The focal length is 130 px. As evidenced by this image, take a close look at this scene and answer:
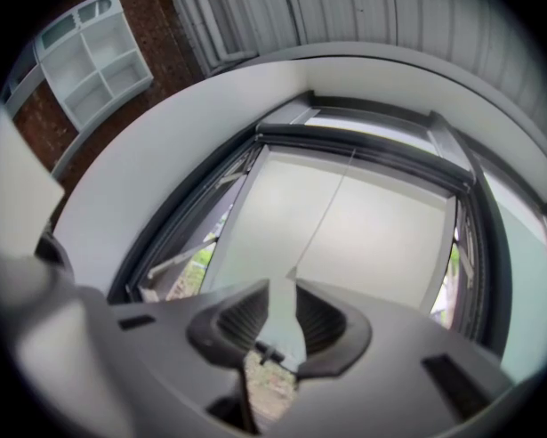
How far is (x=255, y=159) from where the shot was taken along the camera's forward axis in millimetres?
559

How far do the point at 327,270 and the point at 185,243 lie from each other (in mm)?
525

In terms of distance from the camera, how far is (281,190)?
537 mm

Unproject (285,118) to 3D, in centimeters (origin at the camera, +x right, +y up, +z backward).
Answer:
(6.7, 58.2, -66.4)

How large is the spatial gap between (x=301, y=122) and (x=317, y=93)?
0.34 m

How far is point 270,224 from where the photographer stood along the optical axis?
20.38 inches

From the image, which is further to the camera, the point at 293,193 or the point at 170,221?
the point at 293,193

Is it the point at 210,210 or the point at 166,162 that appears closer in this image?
the point at 166,162

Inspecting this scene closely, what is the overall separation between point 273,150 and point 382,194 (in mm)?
492

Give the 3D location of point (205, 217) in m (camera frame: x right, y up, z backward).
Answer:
(-0.272, 0.005, -0.509)

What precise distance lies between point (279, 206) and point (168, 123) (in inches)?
18.79

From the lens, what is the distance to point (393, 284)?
30.0cm

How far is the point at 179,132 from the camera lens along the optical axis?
33.4cm

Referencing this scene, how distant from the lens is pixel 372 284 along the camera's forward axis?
1.079 feet

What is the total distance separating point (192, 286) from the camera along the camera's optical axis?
172.4 cm

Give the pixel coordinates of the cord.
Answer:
(326, 214)

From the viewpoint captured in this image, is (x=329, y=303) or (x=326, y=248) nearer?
(x=329, y=303)

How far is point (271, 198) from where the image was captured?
0.55 metres
